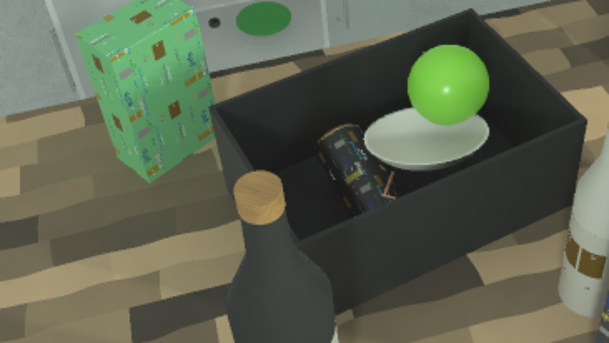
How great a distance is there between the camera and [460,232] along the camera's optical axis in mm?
868

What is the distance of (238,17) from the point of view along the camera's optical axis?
7.795 ft

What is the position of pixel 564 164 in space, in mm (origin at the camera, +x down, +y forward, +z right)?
(-7, 873, 250)

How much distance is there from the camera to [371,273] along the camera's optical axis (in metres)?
0.85

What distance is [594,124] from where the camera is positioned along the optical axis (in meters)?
1.00

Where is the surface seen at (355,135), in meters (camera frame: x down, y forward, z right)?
(-0.035, 0.909, 0.050)

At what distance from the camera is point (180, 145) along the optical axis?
1.01 meters

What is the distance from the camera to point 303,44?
2306 mm

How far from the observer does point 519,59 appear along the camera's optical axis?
35.78 inches

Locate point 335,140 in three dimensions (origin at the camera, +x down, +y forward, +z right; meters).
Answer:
(-0.030, 0.906, 0.030)

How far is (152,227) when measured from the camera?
96.2cm

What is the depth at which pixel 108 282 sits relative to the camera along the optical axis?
36.14 inches
